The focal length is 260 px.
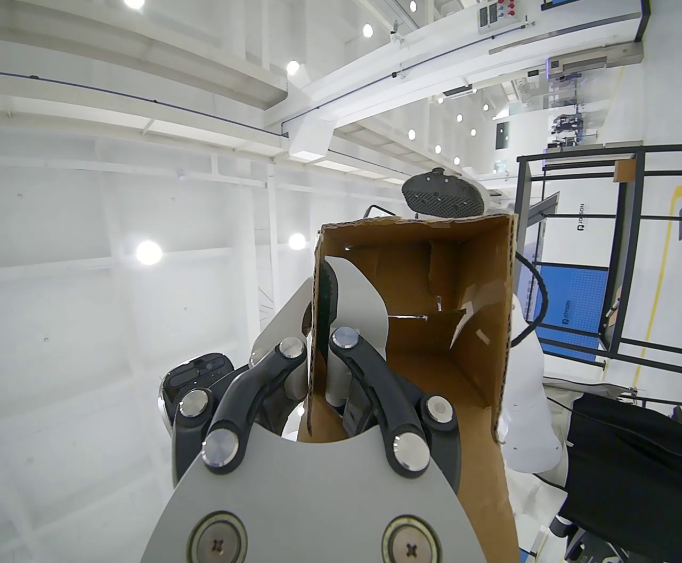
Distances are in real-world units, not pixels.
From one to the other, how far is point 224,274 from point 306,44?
4691 mm

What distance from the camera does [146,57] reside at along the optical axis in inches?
129.19

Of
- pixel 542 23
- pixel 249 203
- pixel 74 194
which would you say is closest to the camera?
pixel 542 23

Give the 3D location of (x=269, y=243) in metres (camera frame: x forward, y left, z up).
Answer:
(5.429, 1.254, 0.660)

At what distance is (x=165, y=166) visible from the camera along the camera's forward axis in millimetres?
4057

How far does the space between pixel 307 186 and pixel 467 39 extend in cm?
373.2

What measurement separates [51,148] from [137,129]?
108.5 centimetres

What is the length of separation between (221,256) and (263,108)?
301.2cm

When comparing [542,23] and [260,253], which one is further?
[260,253]

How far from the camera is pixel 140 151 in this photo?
381.0cm

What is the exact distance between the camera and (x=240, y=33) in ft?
12.876

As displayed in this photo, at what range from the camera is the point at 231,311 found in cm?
513.9

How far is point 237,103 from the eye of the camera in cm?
453.4

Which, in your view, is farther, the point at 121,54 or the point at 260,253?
the point at 260,253

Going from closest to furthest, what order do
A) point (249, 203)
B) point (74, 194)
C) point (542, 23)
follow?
point (542, 23) → point (74, 194) → point (249, 203)

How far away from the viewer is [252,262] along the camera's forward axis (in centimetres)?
525.4

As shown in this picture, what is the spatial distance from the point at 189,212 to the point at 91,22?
2.606 m

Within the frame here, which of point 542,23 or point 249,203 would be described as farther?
point 249,203

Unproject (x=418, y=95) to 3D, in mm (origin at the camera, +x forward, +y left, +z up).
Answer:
(3717, -1372, 2729)

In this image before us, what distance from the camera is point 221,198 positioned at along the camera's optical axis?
4.710 metres

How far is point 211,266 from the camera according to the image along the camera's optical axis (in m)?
4.764

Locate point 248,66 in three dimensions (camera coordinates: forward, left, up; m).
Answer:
(3.887, 1.262, 3.303)

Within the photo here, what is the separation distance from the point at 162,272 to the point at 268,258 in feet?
6.409
